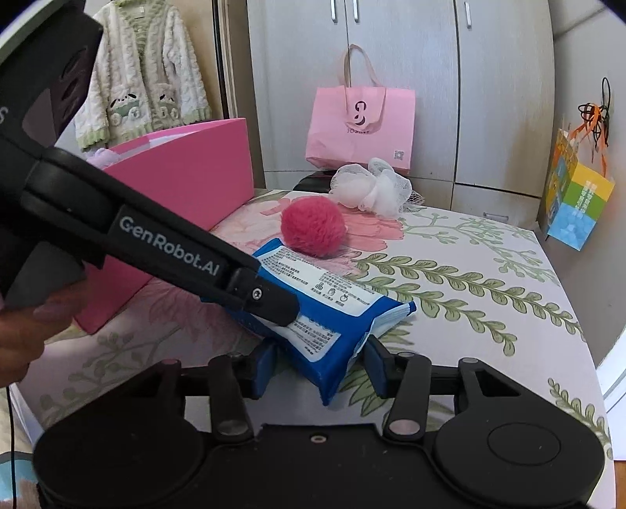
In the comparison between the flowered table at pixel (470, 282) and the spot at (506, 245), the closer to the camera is the flowered table at pixel (470, 282).
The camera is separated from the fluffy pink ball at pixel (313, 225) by 241 millimetres.
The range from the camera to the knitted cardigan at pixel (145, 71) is 736 millimetres.
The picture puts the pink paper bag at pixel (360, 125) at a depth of 758 millimetres.
